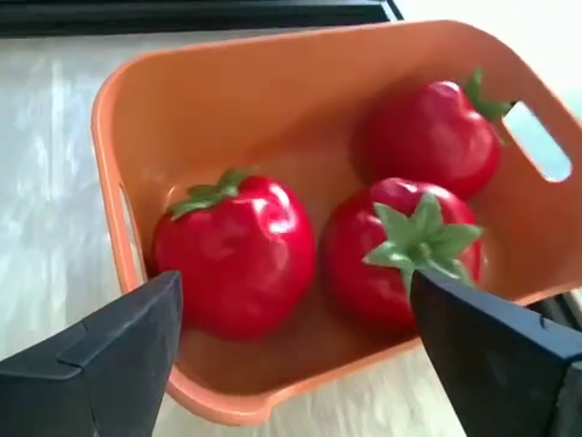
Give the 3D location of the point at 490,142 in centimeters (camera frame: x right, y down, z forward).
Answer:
(9.4, -3.6, 19.0)

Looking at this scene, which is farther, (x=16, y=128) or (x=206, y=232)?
(x=16, y=128)

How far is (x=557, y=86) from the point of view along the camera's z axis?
1.063 feet

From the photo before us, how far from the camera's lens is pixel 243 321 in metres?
0.15

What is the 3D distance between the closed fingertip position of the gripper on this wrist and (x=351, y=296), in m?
0.06

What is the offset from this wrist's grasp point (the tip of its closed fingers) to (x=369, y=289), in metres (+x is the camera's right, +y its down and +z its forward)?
(0.027, 0.009, 0.048)

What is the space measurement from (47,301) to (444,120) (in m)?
0.21

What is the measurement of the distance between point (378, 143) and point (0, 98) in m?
0.23

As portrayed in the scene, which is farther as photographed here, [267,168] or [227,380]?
[267,168]

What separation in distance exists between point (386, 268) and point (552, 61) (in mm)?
300

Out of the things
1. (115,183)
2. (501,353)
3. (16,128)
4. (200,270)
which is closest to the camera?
(501,353)

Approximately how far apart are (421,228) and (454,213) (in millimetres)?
18

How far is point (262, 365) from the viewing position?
0.551 ft

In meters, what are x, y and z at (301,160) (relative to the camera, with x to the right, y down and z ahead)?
(0.006, -0.033, 0.230)

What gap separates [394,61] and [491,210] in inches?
3.78

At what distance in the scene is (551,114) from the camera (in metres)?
0.19

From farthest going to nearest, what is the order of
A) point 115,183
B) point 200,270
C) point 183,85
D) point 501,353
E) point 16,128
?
point 16,128 → point 183,85 → point 200,270 → point 115,183 → point 501,353

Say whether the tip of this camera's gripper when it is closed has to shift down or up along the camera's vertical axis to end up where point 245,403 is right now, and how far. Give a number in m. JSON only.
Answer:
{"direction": "down", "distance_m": 0.033}

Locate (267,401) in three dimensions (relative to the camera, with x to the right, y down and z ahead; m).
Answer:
(-0.007, 0.053, 0.112)

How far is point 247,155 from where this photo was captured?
22.1cm

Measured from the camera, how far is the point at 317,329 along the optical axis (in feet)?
0.59

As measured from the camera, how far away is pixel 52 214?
20.0 centimetres

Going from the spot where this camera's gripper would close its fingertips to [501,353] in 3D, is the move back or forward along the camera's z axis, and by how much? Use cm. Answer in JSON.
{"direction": "back", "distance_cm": 3.5}

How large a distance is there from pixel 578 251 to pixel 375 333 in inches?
3.71

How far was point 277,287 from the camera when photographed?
0.489ft

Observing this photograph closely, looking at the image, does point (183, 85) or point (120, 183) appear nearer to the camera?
point (120, 183)

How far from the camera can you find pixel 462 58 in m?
0.22
